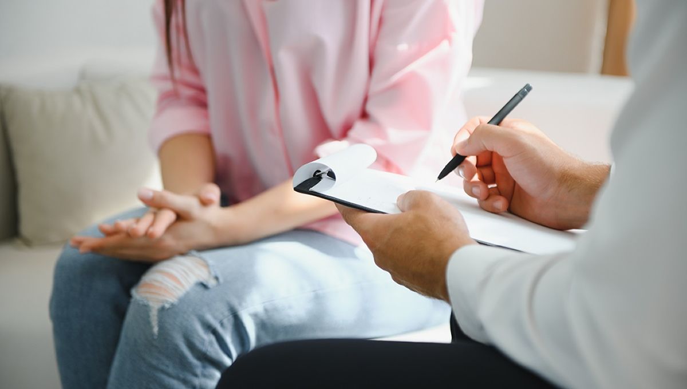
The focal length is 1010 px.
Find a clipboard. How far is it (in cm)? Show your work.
Location: (387, 187)
Endpoints: (301, 167), (573, 247)
Apparent size = sqrt((573 - 301)^2 + (247 - 167)^2) = 284 px
True size: about 26.2 cm
Depth = focal length * true size / apparent size = 1010 * 26.2 / 284 = 93.2 cm
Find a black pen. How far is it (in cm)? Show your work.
Location: (492, 121)
Endpoints: (437, 181), (530, 85)
Apparent size = sqrt((530 - 437)^2 + (181 - 85)^2) = 134 px
True size: about 13.3 cm
Depth = focal length * true size / apparent size = 1010 * 13.3 / 134 = 100.2 cm
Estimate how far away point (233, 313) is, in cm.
108.7
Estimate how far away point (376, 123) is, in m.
1.227
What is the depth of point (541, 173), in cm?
97.2
